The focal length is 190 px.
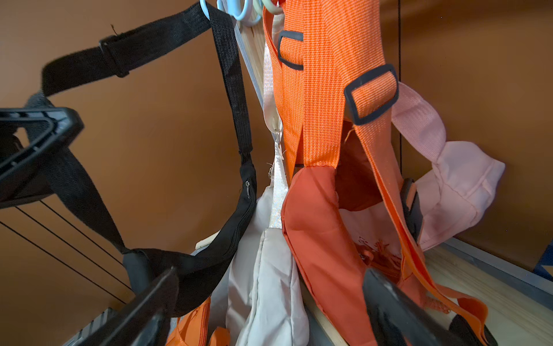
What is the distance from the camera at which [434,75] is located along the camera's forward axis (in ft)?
0.94

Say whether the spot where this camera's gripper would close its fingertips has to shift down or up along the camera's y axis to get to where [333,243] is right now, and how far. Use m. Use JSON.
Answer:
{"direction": "down", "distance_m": 0.031}

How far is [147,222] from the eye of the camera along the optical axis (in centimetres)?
57.3

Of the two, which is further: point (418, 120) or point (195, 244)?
point (195, 244)

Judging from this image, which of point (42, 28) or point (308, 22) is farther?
point (42, 28)

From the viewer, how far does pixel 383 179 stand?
0.512 feet

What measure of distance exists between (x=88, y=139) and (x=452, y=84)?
0.71 meters

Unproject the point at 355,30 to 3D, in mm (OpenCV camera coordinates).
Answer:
(55, -84, 126)

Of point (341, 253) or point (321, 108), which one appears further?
point (341, 253)

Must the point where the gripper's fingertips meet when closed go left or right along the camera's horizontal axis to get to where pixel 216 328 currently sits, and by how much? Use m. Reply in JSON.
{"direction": "left", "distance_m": 0.079}

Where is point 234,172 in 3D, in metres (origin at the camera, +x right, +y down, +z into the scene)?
(-0.129, 0.010, 0.690)

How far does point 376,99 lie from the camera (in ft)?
0.45

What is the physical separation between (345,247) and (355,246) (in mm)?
14

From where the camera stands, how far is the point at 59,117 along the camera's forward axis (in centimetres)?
14.2

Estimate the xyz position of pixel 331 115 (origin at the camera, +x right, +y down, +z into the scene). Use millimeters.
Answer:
(58, -48, 185)

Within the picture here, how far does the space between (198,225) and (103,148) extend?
33.6 cm

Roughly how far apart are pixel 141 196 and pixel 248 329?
0.46 metres

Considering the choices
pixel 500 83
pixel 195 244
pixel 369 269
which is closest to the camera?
pixel 369 269

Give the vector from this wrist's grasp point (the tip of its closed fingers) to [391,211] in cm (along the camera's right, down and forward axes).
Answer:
(10.2, -1.7, 7.0)

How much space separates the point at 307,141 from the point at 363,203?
0.29 meters

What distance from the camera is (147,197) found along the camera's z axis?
0.55 meters

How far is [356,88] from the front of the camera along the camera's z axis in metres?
0.14

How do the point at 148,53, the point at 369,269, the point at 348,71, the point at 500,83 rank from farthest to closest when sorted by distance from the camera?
the point at 500,83, the point at 148,53, the point at 348,71, the point at 369,269

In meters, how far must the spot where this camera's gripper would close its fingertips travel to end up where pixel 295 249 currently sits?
0.20

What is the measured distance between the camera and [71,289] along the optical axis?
0.52 meters

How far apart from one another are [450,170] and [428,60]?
160mm

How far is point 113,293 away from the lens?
0.57m
